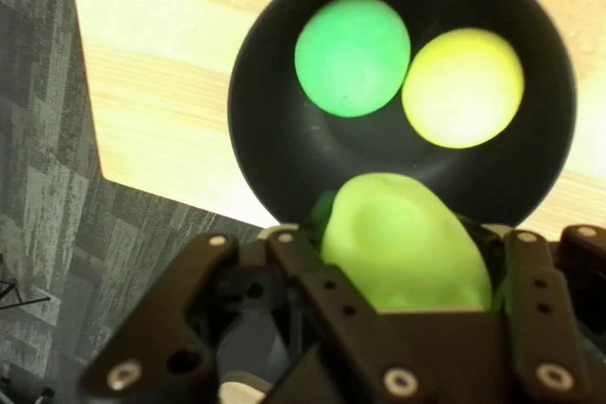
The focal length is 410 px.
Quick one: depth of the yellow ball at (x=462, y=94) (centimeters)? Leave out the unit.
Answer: 19.5
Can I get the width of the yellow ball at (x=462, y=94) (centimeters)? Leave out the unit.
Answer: 5.5
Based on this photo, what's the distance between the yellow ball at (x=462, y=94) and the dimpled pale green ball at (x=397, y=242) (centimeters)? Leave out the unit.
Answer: 9.9
